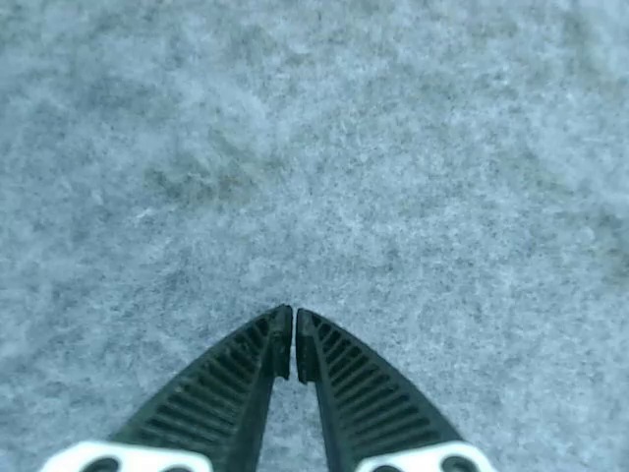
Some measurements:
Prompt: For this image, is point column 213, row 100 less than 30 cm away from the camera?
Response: yes

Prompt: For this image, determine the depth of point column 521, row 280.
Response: ~13.4 cm

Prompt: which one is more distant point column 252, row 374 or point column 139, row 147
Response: point column 139, row 147

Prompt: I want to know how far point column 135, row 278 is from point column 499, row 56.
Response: ~13.7 cm

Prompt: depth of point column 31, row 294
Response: ~14.0 cm

